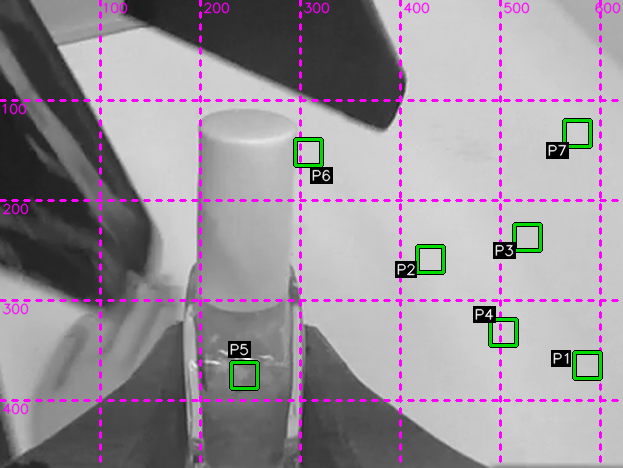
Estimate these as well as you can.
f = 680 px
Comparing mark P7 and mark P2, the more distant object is mark P7.
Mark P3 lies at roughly 62.4 centimeters from the camera.
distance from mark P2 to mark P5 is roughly 49.7 centimeters
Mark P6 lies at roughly 64.2 centimeters from the camera.
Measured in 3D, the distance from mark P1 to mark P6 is 30.2 centimeters.
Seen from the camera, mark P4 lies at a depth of 56.3 centimeters.
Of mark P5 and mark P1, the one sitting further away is mark P1.
